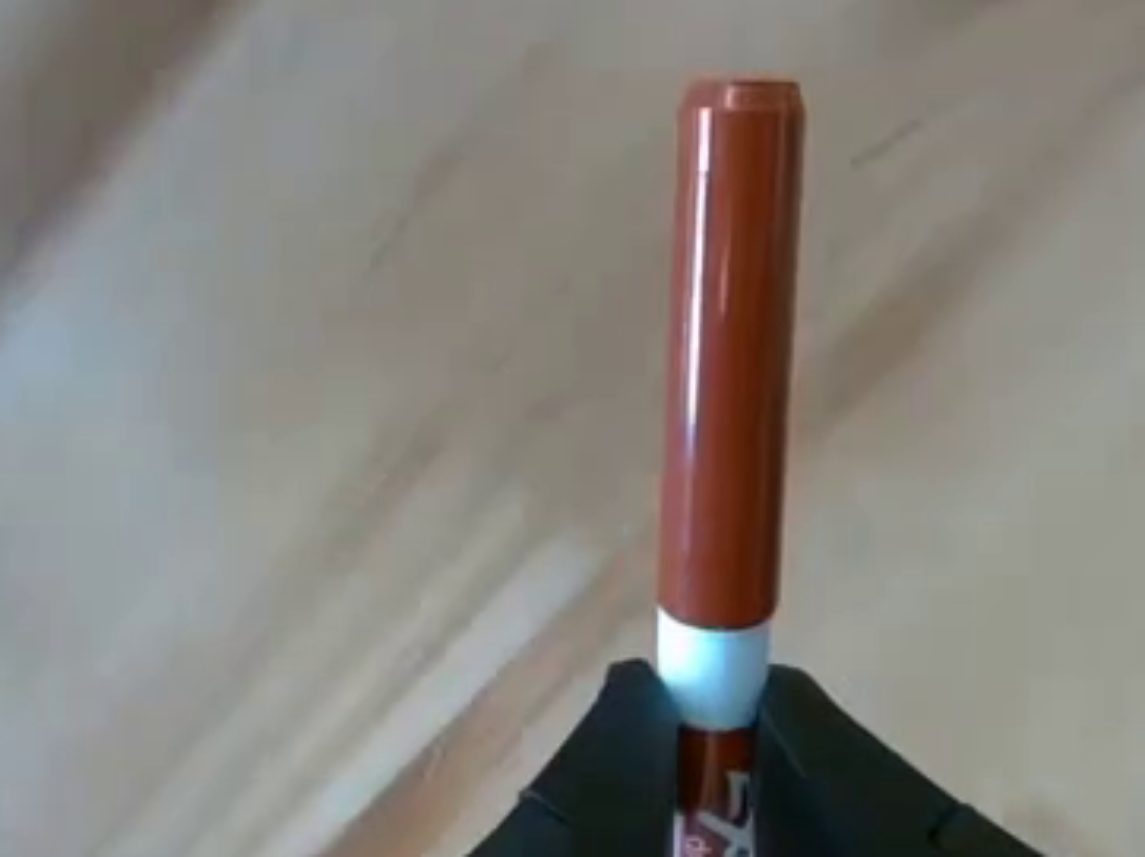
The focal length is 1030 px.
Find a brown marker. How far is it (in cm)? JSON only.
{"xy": [738, 112], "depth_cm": 7.8}
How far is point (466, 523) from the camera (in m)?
0.157
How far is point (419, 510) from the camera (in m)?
0.156
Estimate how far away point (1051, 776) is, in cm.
19.3
